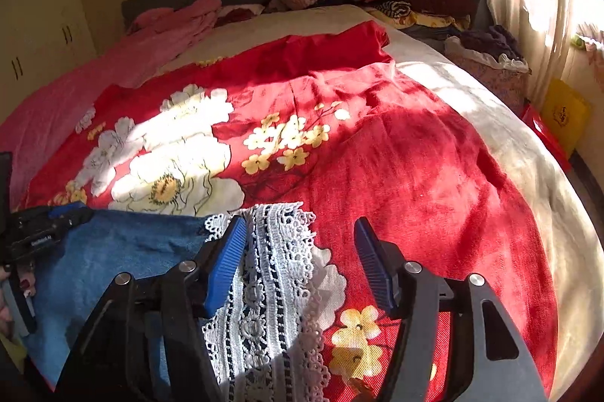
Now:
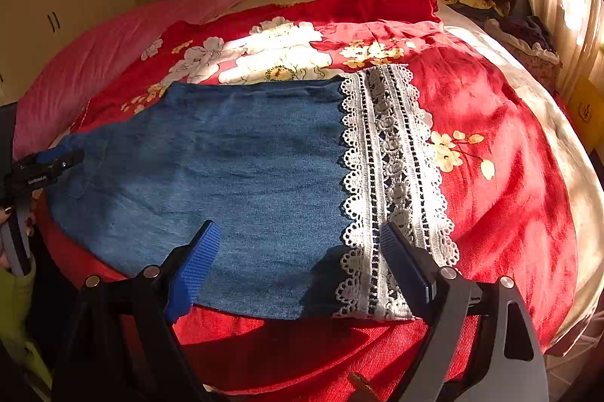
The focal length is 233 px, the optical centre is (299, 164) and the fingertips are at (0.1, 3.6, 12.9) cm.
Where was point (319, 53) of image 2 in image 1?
[218, 146]
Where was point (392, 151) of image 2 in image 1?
[258, 371]
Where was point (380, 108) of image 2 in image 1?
[249, 296]
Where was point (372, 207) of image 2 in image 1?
out of view
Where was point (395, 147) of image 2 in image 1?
[261, 368]
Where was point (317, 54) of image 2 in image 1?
[215, 148]
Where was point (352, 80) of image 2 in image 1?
[219, 236]
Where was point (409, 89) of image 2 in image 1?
[293, 264]
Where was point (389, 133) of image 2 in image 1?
[254, 345]
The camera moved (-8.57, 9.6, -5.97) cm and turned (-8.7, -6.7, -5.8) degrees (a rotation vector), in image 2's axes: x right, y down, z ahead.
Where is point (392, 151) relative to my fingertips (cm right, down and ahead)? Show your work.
In image 1: (258, 371)
Lens distortion: too large to triangulate
Estimated depth ≈ 15.4 cm
Right of the camera ≈ 6.6 cm
Down from the camera ≈ -0.9 cm
From the fingertips = (right, down, depth) − fingertips = (6.6, -0.9, 15.4) − (0.1, 3.6, 12.9) = (6.5, -4.5, 2.5) cm
Between the fingers? no
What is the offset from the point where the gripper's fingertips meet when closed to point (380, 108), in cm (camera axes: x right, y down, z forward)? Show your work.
In image 1: (249, 296)
Lens distortion: too large to triangulate
Estimated depth ≈ 17.9 cm
Right of the camera ≈ 6.6 cm
Down from the camera ≈ -4.6 cm
From the fingertips = (right, down, depth) − fingertips = (6.6, -4.6, 17.9) − (0.1, 3.6, 12.9) = (6.5, -8.2, 5.0) cm
Between the fingers? no
